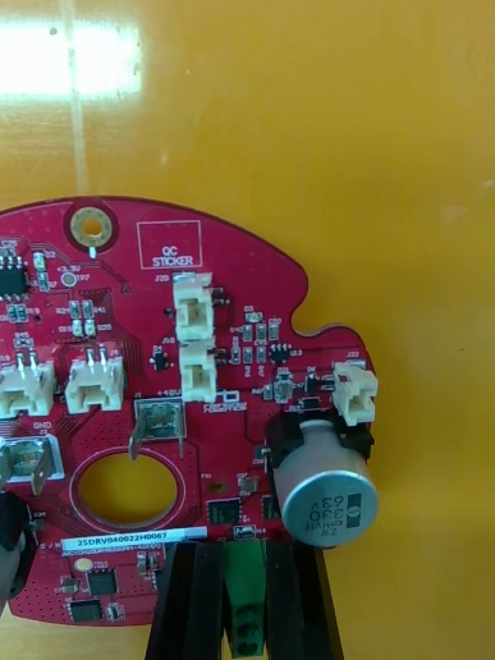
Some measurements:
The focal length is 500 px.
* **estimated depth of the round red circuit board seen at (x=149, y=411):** 8.7 centimetres.
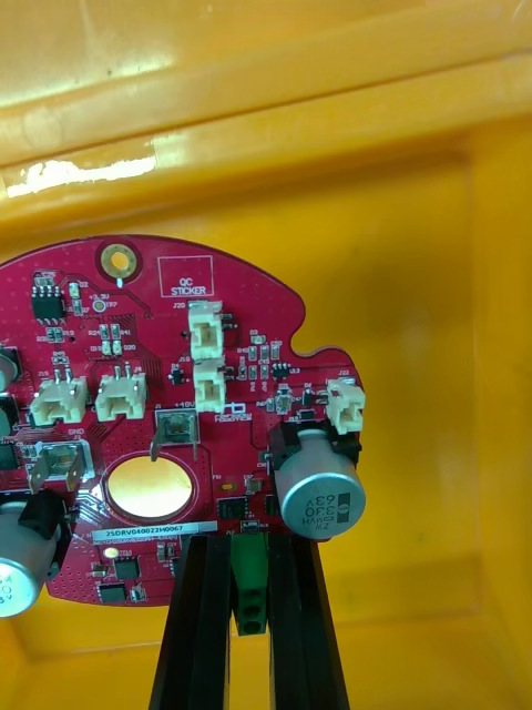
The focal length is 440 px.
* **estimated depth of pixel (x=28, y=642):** 28.7 centimetres.
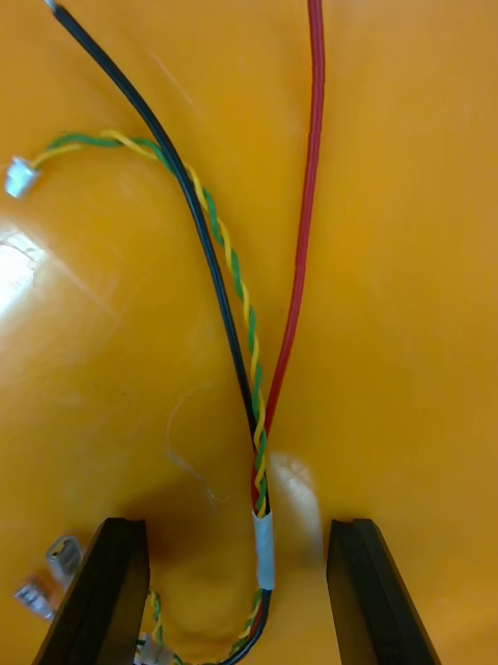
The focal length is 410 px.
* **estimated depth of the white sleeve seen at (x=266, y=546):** 9.8 centimetres.
